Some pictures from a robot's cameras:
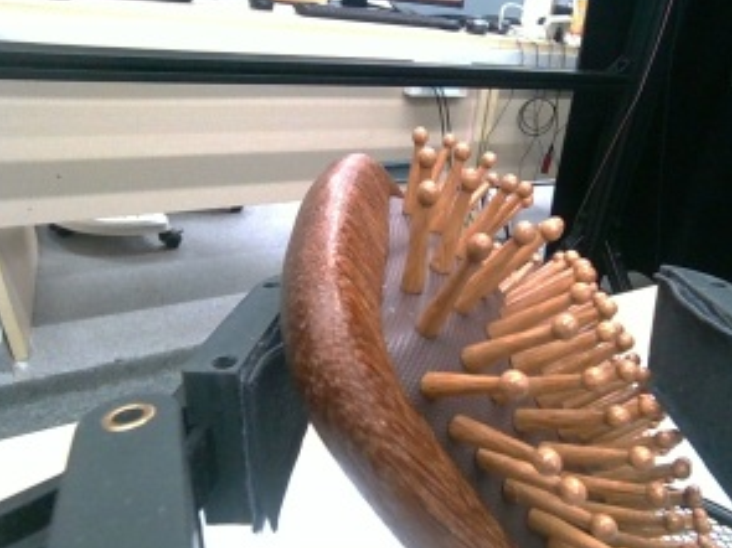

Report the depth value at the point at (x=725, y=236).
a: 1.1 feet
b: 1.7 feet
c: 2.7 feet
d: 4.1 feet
d
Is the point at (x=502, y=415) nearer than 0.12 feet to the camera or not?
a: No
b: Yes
a
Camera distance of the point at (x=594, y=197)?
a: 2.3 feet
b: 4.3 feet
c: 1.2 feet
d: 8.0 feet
b
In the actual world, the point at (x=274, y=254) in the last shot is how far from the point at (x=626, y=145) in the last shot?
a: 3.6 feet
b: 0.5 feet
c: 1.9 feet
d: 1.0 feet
a
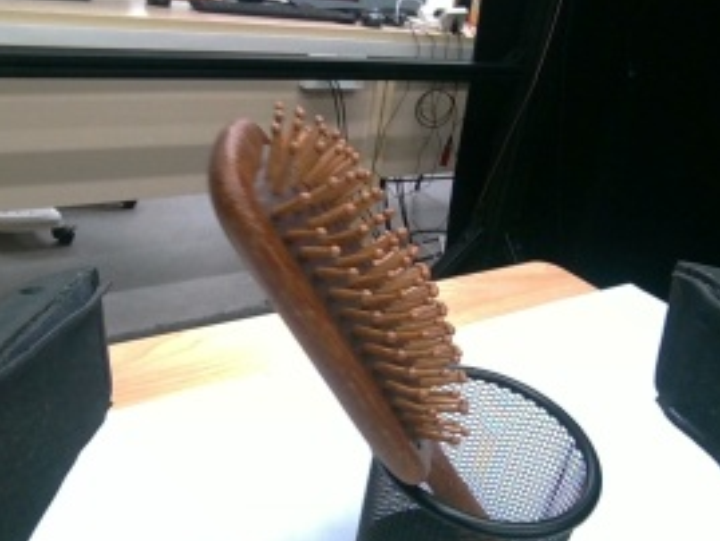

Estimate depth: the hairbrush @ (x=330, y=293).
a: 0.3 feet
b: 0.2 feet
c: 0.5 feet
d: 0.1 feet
c
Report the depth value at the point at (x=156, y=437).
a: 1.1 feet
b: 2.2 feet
a
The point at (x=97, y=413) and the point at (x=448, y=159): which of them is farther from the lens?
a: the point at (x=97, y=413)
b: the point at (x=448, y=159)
b
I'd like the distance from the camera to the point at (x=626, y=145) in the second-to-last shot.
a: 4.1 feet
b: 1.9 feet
a
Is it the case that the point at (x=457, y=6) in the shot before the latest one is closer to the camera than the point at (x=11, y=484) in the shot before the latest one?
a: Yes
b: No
b
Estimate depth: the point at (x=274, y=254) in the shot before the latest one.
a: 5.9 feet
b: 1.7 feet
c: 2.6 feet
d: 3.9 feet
a
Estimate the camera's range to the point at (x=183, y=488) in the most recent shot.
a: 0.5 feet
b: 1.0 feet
b
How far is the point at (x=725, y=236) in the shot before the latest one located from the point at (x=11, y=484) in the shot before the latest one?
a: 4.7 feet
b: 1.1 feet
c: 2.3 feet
a
